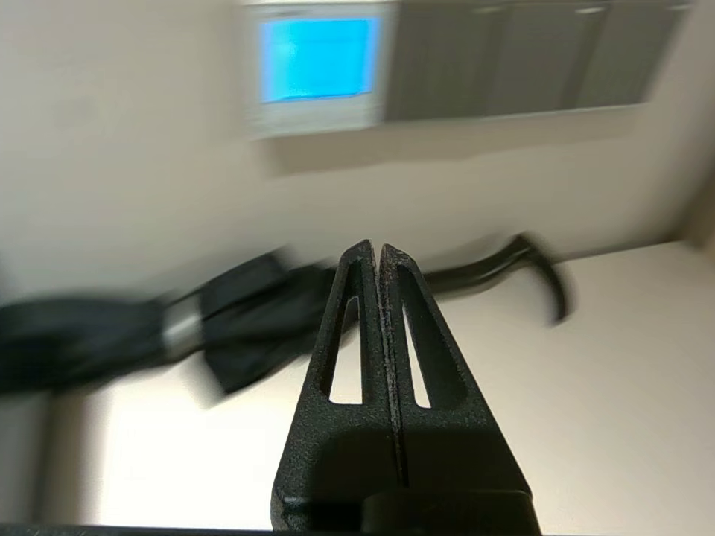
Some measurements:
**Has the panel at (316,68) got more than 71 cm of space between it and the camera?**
No.

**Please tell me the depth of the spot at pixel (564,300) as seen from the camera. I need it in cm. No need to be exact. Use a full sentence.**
The spot at pixel (564,300) is at a depth of 46 cm.

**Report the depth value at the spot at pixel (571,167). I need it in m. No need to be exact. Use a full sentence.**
The spot at pixel (571,167) is at a depth of 0.47 m.

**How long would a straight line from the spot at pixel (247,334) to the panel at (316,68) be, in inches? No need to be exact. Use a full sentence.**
distance from the spot at pixel (247,334) to the panel at (316,68) is roughly 8 in

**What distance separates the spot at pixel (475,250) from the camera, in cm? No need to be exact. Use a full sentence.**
The depth of the spot at pixel (475,250) is 51 cm.

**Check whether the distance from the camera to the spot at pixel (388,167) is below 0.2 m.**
No.

